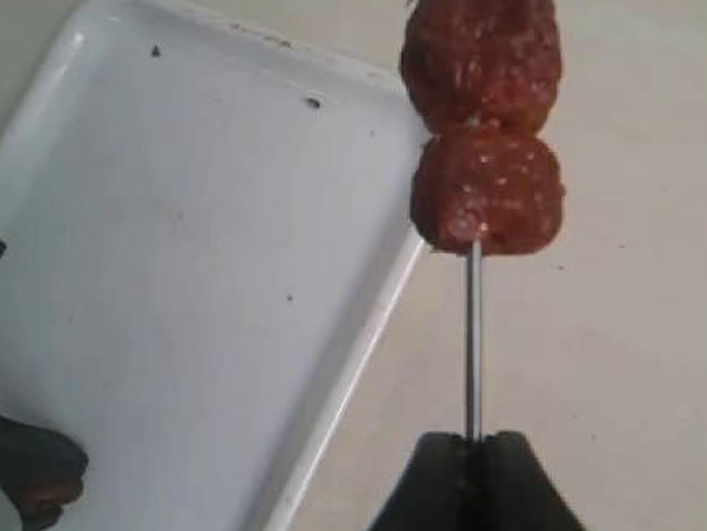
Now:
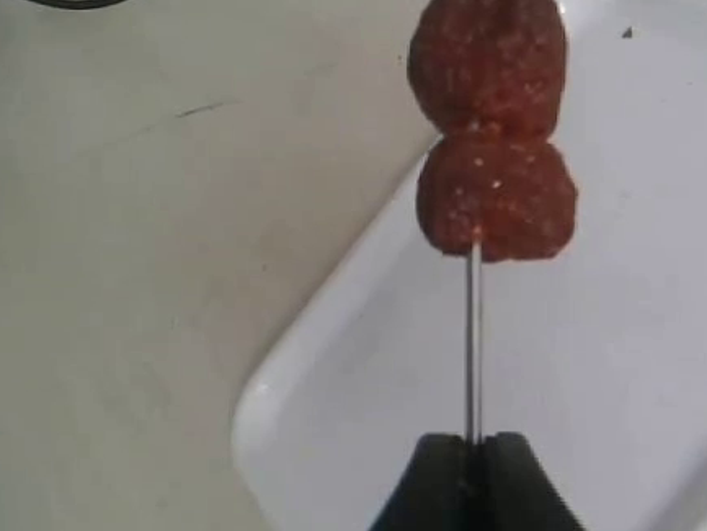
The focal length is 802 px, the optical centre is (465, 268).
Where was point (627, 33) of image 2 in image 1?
[155, 52]
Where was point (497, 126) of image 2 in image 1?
moved
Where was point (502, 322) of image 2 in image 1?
[85, 357]
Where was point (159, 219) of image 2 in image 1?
out of view
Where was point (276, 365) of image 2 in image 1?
out of view
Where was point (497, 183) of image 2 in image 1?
moved
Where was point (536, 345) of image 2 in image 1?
[122, 373]
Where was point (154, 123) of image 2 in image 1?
out of view
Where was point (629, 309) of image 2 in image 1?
[200, 322]
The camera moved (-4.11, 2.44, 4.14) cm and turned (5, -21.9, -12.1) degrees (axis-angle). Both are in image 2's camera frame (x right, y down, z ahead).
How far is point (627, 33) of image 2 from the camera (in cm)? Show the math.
In image 1: (155, 52)
Lens distortion: small
Without the rotation = (155, 52) rotated by (-5, 21.9, 12.1) degrees = (517, 112)
Shift in x = 517 - 627 = -110 px
Pixels from centre = 517 - 465 = 52 px
Depth = (focal length * move right - pixels from centre * move ahead) / shift = (802 * (-4.11) - 52 * 4.14) / (-110) = (-3296.22 - 215.28) / (-110) = -3511.5 / (-110) = 31.9 cm
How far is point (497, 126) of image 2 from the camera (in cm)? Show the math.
In image 1: it moved, so can't triangulate
Estimated depth: about 11.6 cm
